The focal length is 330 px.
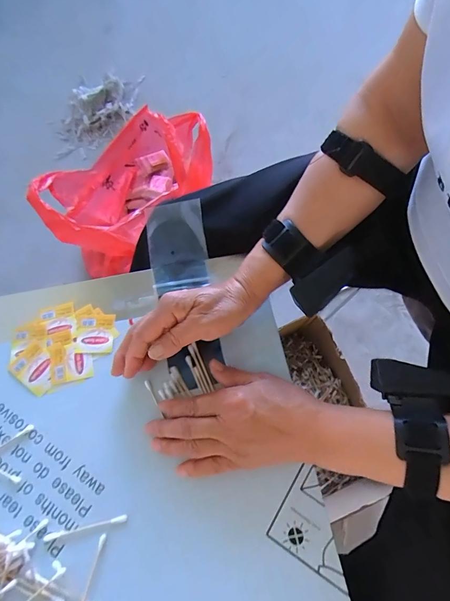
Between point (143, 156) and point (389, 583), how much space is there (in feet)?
3.161

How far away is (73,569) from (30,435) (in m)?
0.125

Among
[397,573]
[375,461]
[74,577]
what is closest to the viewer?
[375,461]

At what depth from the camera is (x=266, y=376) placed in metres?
0.318

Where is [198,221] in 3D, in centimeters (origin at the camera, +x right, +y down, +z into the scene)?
(-3.0, -9.2, 38.5)

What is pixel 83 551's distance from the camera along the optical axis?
0.968 ft

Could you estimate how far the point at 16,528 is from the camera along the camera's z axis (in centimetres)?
30.1

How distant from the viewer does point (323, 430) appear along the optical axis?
10.91 inches

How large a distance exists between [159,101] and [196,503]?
4.467 ft

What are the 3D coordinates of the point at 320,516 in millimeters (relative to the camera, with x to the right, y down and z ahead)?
(89, 200, 307)

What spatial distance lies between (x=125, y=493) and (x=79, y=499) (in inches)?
1.65

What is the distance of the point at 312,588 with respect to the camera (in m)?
0.292

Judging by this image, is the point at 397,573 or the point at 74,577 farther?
the point at 397,573

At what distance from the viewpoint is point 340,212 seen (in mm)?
306

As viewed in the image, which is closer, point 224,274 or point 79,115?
point 224,274

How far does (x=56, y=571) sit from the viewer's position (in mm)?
285

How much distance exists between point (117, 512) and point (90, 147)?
1060mm

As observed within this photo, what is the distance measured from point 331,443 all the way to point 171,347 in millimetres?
160

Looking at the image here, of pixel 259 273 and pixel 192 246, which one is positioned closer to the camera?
pixel 259 273

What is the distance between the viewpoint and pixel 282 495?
1.034 ft

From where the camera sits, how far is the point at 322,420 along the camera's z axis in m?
0.280

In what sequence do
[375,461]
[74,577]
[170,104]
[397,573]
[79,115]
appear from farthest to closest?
1. [170,104]
2. [79,115]
3. [397,573]
4. [74,577]
5. [375,461]

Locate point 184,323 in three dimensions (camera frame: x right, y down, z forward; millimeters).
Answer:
(-37, 20, 299)
